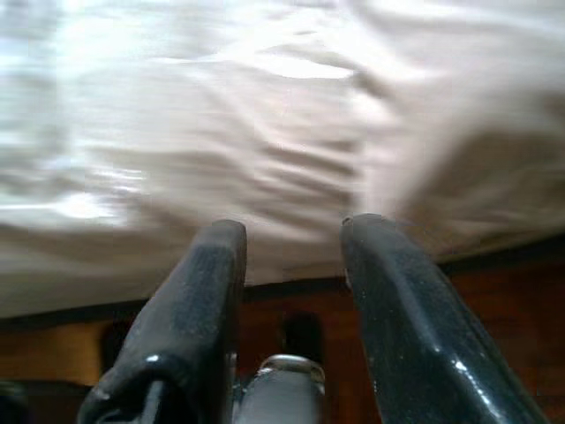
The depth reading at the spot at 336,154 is 28 centimeters.
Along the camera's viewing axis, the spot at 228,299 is 6 centimeters out.
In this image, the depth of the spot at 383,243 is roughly 7 centimeters.
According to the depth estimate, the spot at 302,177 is 29 centimeters from the camera.
